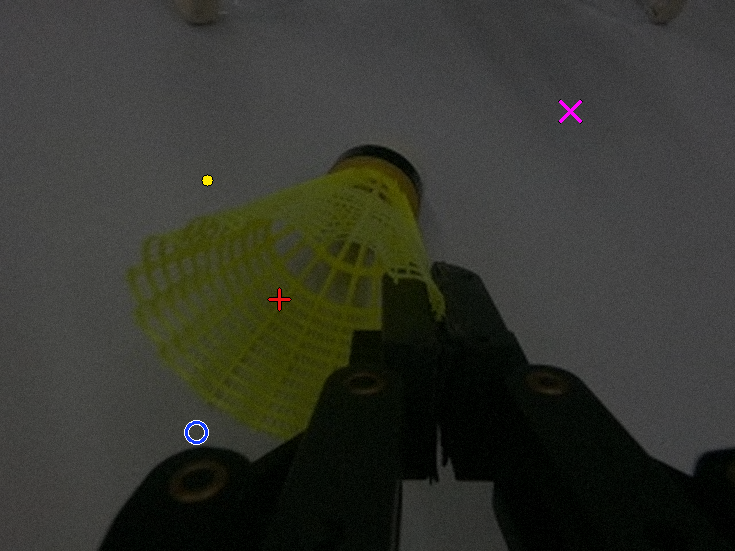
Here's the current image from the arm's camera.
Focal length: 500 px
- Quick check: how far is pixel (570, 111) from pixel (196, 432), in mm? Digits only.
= 174
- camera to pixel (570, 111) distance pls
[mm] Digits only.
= 193
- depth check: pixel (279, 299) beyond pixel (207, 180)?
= no
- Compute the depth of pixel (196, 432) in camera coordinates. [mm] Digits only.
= 112
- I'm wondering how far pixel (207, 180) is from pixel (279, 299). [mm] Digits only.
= 63
